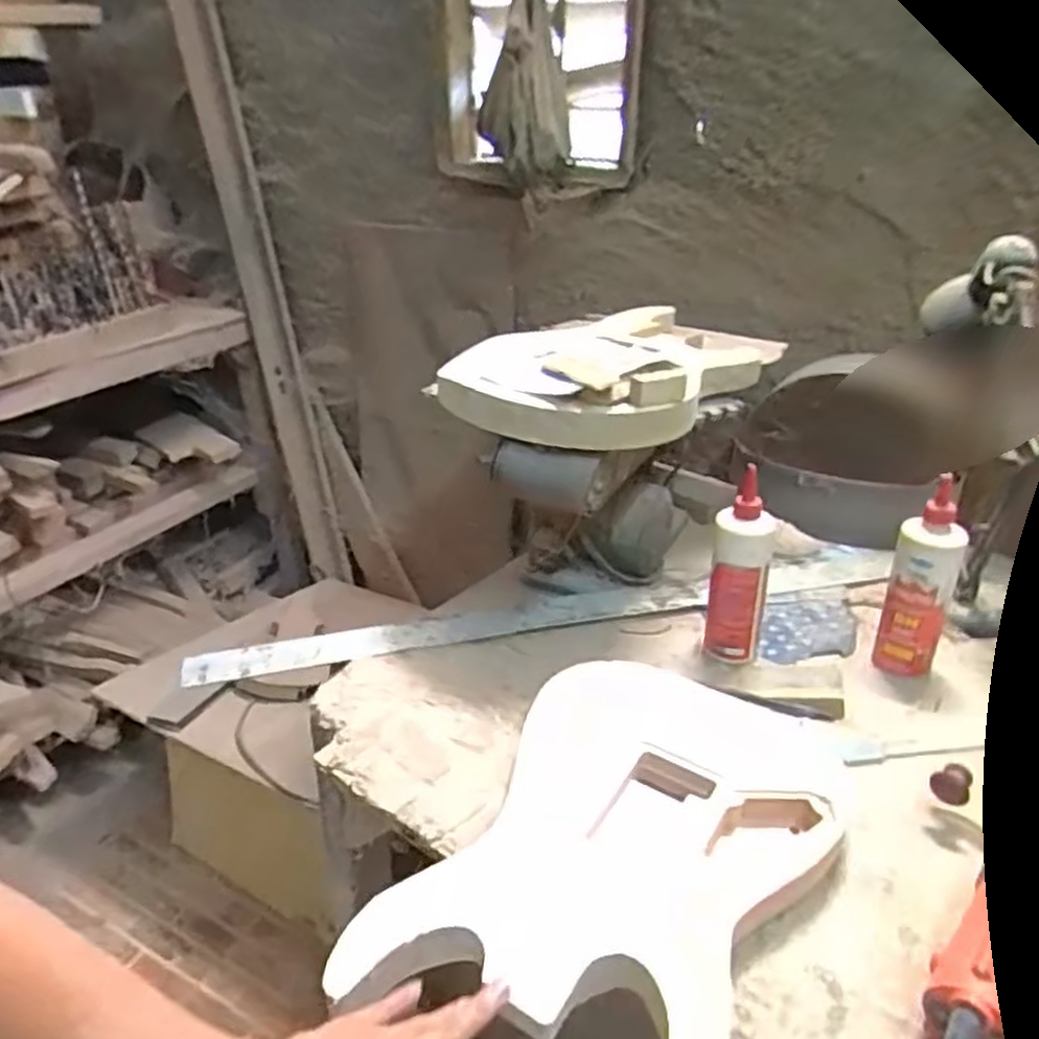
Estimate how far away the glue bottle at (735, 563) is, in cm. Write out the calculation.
Endpoints: (751, 463), (731, 664)
Physical span: about 23.7 cm
Span in pixels = sqrt((751 - 731)^2 + (664 - 463)^2) = 202 px
Focal length: about 790 px
Depth = focal length * physical span / span in pixels = 790 * 23.7 / 202 = 92.7 cm
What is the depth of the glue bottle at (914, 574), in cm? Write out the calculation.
Endpoints: (948, 473), (903, 677)
Physical span: about 23.7 cm
Span in pixels = sqrt((948 - 903)^2 + (677 - 473)^2) = 209 px
Depth = focal length * physical span / span in pixels = 790 * 23.7 / 209 = 89.6 cm
